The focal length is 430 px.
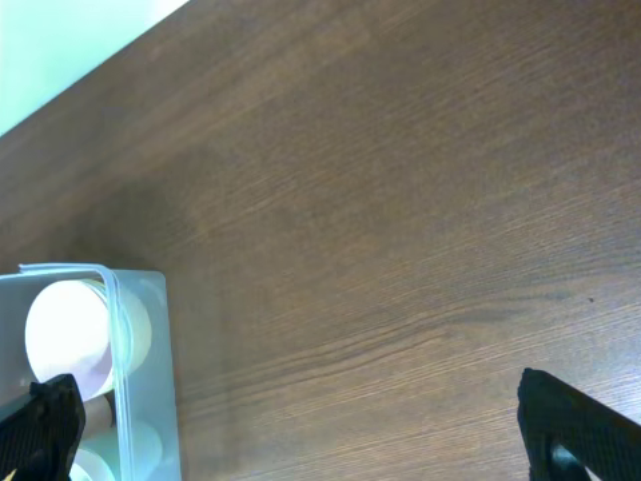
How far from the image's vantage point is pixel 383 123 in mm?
402

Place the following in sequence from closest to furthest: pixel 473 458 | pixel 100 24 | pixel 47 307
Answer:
1. pixel 473 458
2. pixel 47 307
3. pixel 100 24

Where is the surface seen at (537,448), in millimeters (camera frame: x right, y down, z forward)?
(42, 41, 87)

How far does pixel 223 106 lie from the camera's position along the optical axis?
1.466ft

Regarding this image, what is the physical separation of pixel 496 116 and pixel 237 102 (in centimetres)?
24.7

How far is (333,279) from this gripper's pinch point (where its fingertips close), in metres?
0.317

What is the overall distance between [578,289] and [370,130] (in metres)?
0.217

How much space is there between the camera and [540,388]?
87 mm

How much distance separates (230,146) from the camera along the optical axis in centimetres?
44.4

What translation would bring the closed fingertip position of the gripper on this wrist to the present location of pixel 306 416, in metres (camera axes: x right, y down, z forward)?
(-0.007, 0.134, 0.320)

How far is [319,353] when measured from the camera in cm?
41.3

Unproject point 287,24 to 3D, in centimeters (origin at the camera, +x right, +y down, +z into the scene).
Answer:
(-3.3, -21.6, 43.0)

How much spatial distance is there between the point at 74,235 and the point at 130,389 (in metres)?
0.222

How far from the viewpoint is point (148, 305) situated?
1.396 ft

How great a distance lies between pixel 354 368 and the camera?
1.324 feet

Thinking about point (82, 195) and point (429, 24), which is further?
point (82, 195)

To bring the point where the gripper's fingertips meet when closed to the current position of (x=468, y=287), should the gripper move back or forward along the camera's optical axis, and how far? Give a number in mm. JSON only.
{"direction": "forward", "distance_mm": 285}

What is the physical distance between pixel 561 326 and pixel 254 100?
1.129ft

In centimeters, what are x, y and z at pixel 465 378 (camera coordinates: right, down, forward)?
(12.3, 11.8, 37.8)

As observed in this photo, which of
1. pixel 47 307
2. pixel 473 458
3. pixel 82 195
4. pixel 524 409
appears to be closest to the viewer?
pixel 524 409

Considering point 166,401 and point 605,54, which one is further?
point 166,401

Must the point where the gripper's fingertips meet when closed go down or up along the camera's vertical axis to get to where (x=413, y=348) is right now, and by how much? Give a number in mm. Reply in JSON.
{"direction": "down", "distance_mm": 61}

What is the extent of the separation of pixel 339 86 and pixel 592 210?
0.239 metres

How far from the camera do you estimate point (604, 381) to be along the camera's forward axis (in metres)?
0.351

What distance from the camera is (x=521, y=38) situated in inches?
14.69

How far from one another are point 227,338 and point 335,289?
0.126 meters

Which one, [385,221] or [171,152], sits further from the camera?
[171,152]
